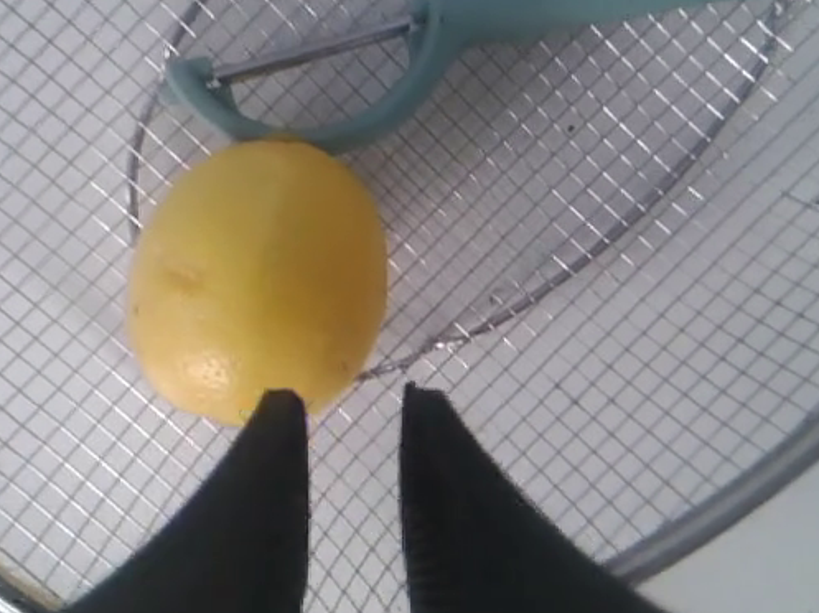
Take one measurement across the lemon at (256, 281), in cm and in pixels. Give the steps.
Real size ≈ 5.3 cm
Endpoints: (129, 281), (386, 281)
Size in pixels = 386 − 129 = 257 px
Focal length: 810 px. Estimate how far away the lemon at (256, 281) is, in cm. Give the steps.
Depth = focal length × real size ÷ size in pixels = 810 × 5.3 ÷ 257 = 16.7 cm
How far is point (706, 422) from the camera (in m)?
0.24
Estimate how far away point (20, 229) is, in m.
0.21
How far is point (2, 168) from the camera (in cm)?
20.6
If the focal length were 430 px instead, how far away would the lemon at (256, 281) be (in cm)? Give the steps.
Depth = focal length × real size ÷ size in pixels = 430 × 5.3 ÷ 257 = 8.9 cm
